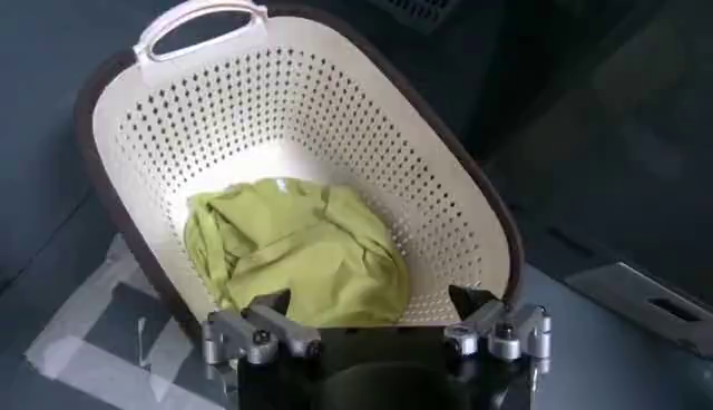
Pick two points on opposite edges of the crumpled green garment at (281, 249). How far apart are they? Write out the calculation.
Physical span ~ 28.6 cm
Opposite edges: (185, 236), (405, 266)
Span in the image = sqrt((405 - 185)**2 + (266 - 236)**2) = 222 px
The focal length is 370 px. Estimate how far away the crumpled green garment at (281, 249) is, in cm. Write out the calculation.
Distance = focal length * physical span / span in the image = 370 * 28.6 / 222 = 47.7 cm
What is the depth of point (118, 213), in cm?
29.6
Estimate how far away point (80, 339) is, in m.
0.403
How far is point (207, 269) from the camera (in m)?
0.449
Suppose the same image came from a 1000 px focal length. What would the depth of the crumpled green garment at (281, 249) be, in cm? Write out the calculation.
Distance = focal length * physical span / span in the image = 1000 * 28.6 / 222 = 128.8 cm
